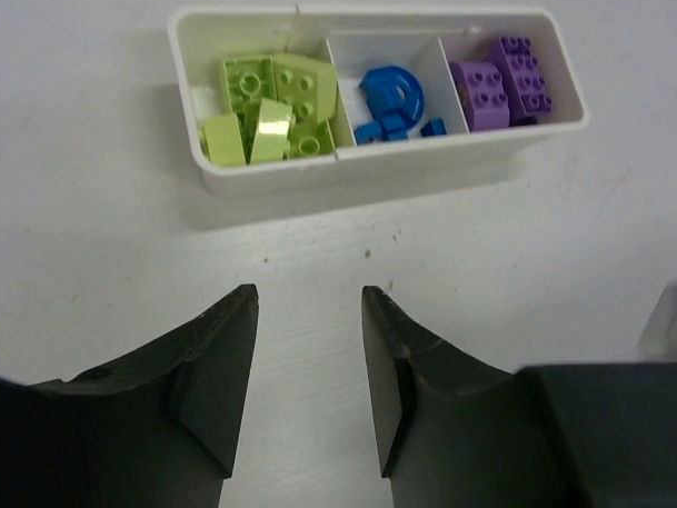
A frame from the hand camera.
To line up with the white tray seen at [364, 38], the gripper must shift right.
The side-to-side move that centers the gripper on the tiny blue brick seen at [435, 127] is 3 inches to the right.
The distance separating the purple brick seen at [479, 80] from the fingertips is 9 inches.
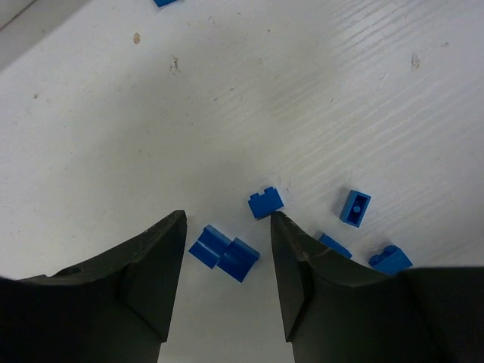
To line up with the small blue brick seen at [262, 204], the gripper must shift right.
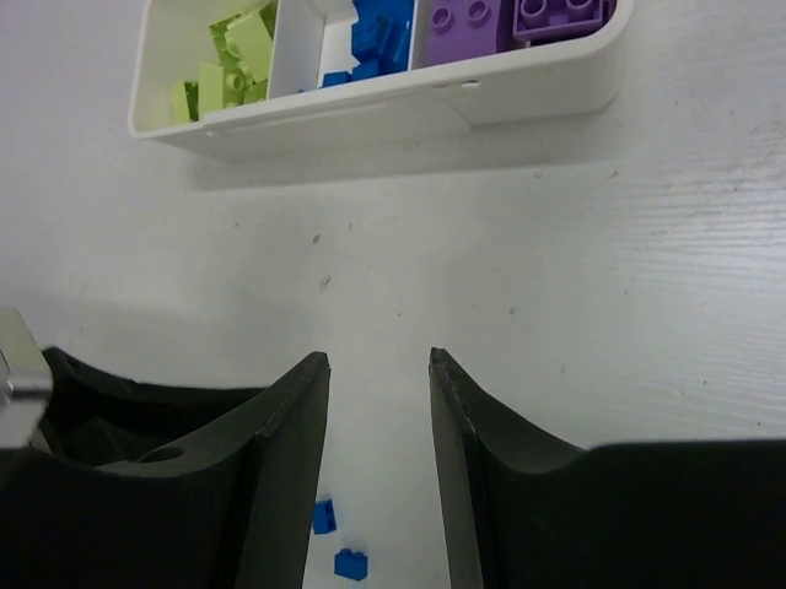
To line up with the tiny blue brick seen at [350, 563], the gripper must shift left.
